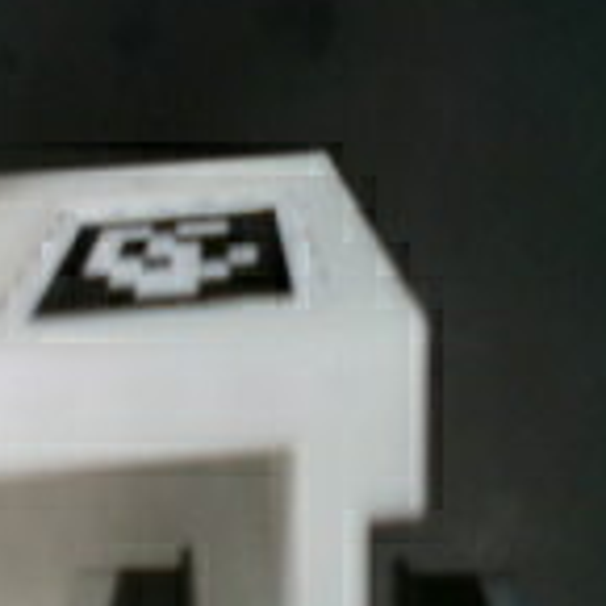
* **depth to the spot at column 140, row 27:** 12.4 cm
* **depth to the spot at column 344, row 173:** 13.3 cm
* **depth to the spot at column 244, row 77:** 12.8 cm
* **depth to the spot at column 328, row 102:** 13.0 cm
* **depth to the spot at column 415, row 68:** 13.1 cm
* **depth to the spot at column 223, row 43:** 12.6 cm
